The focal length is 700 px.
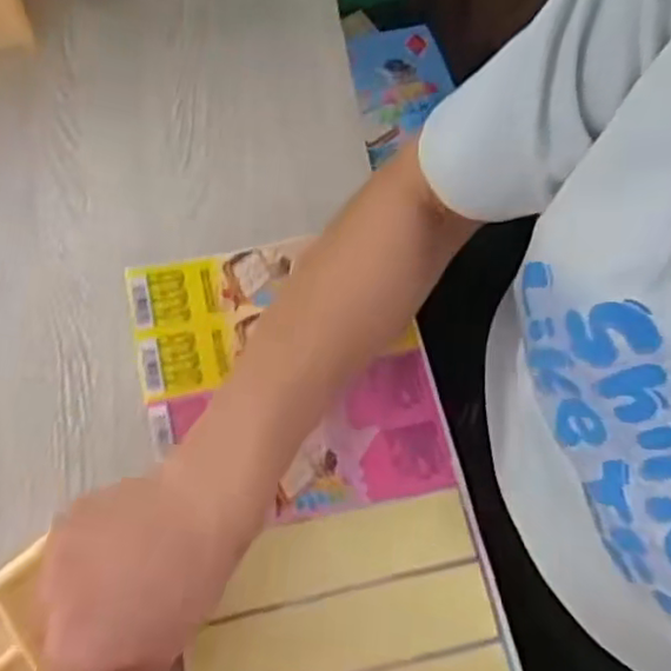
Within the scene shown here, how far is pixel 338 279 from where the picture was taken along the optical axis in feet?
1.23

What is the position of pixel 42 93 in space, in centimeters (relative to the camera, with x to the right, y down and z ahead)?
(-20.5, -16.8, 44.6)

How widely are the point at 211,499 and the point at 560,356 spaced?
17.1 cm

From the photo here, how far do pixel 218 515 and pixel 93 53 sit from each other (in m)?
0.32

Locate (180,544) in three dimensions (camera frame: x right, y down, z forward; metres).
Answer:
(-0.071, 0.091, 0.323)

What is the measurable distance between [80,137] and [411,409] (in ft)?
0.92

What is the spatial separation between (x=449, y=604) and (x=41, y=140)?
385mm

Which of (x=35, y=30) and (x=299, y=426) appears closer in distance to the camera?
(x=299, y=426)

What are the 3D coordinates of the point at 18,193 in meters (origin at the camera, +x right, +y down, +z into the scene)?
(-0.210, -0.093, 0.430)

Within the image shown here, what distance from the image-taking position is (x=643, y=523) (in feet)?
1.00

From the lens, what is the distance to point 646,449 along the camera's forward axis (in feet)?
1.04

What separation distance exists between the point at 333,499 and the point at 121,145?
265 mm

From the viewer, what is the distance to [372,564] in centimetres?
42.7

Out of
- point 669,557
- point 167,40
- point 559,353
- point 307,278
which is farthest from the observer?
point 167,40

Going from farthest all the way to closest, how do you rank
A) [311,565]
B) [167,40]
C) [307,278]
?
[167,40], [311,565], [307,278]

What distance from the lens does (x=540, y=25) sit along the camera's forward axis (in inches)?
12.06

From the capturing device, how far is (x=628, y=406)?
312 millimetres

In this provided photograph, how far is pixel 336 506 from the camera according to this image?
42.3cm

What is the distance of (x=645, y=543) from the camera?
309mm

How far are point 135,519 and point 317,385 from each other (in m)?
0.11

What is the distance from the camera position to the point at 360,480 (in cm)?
42.9

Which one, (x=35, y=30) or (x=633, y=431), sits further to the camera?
(x=35, y=30)

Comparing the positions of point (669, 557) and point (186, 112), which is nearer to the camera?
point (669, 557)
